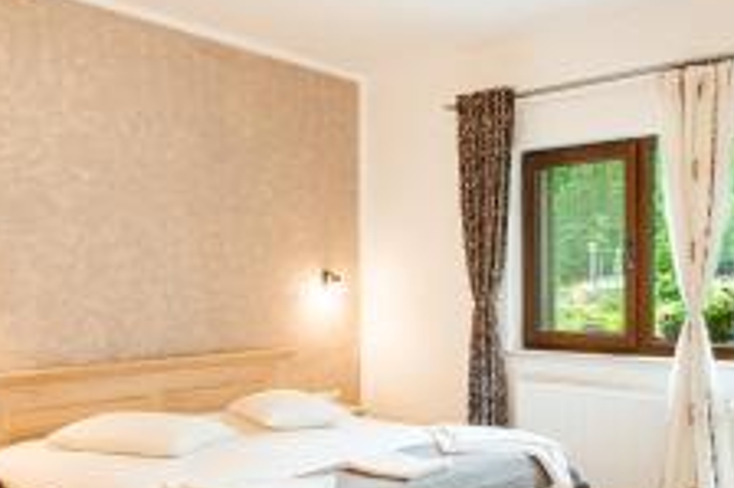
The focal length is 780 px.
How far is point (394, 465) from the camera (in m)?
2.832
